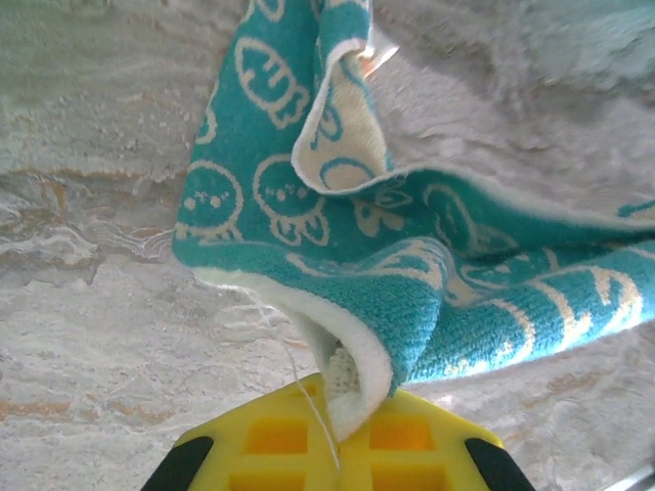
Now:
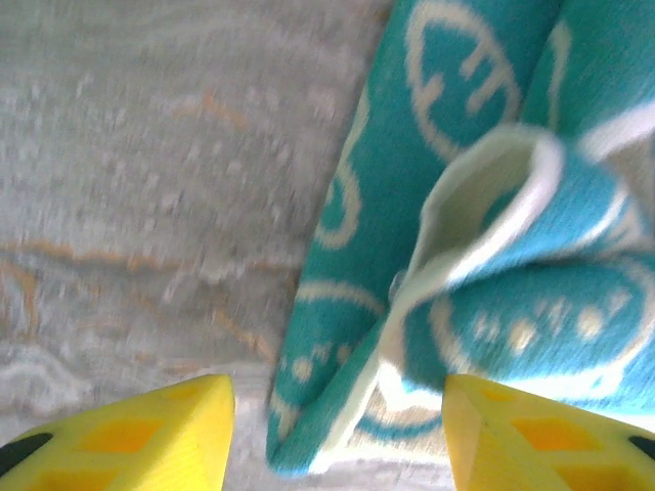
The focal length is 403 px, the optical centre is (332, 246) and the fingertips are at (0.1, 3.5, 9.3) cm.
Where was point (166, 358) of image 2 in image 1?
[137, 228]
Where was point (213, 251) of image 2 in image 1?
[156, 166]
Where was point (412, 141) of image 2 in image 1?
[242, 97]
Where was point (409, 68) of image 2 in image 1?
[236, 65]
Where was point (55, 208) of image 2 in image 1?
[73, 152]
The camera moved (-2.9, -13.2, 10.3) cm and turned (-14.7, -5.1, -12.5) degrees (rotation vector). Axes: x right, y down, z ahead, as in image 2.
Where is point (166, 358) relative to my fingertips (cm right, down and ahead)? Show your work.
Same point in image 1: (137, 228)
Lens distortion: small
Without the rotation = (137, 228) rotated by (14.7, 5.1, 12.5) degrees = (190, 85)
Disparity in y = 85 - 358 = -273 px
Pixels from centre = 85 - 246 = -161 px
Depth = (focal length * move down - pixels from centre * move ahead) / disparity = (403 * (-13.2) - (-161) * 10.3) / (-273) = (-5319.6 - (-1658.3)) / (-273) = -3661.3 / (-273) = 13.4 cm
Right of the camera = (x - centre x) * depth / focal length = (166 - 332) * 13.4 / 403 = -5.5 cm
Down from the camera = (y - centre y) * depth / focal length = (358 - 246) * 13.4 / 403 = 3.7 cm
Offset = (right, down, depth) - fingertips = (-5.5, 3.7, 13.4) - (0.1, 3.5, 9.3) = (-5.6, 0.2, 4.1) cm
Would the fingertips close on that exact spot? no
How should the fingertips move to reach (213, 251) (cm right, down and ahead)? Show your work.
Same point in image 1: (156, 166)
Lens distortion: small
Without the rotation = (156, 166) rotated by (14.7, 5.1, 12.5) degrees = (216, 19)
Disparity in y = 19 - 251 = -232 px
Pixels from centre = 19 - 246 = -227 px
Depth = (focal length * move down - pixels from centre * move ahead) / disparity = (403 * (-13.2) - (-227) * 10.3) / (-232) = (-5319.6 - (-2338.1)) / (-232) = -2981.5 / (-232) = 12.9 cm
Right of the camera = (x - centre x) * depth / focal length = (213 - 332) * 12.9 / 403 = -3.8 cm
Down from the camera = (y - centre y) * depth / focal length = (251 - 246) * 12.9 / 403 = 0.2 cm
Offset = (right, down, depth) - fingertips = (-3.8, 0.2, 12.9) - (0.1, 3.5, 9.3) = (-3.9, -3.3, 3.6) cm
Would the fingertips close on that exact spot? no
